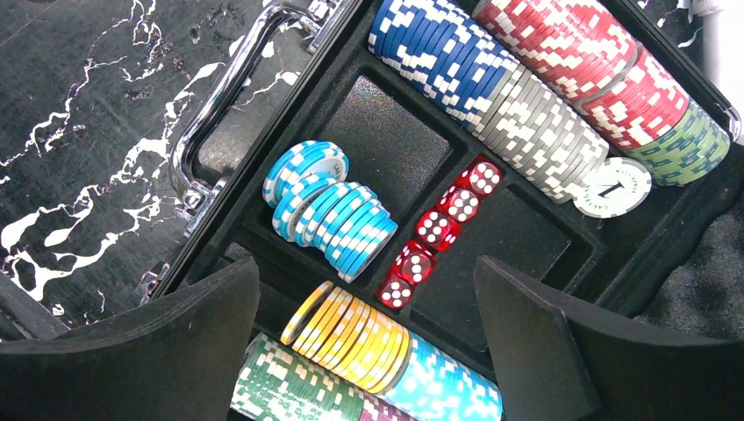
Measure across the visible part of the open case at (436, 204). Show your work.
Actual size ≈ 26.9 cm
Edges: (190, 125), (665, 278)
Size in pixels = sqrt((665 - 190)^2 + (278 - 125)^2) = 499 px
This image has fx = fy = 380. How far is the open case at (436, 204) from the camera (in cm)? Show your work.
Distance from the camera = focal length * actual size / size in pixels = 380 * 26.9 / 499 = 20.5 cm
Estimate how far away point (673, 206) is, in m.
0.200
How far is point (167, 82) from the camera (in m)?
0.194
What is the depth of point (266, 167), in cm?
16.9
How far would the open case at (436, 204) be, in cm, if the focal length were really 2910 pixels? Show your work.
Distance from the camera = focal length * actual size / size in pixels = 2910 * 26.9 / 499 = 156.9 cm
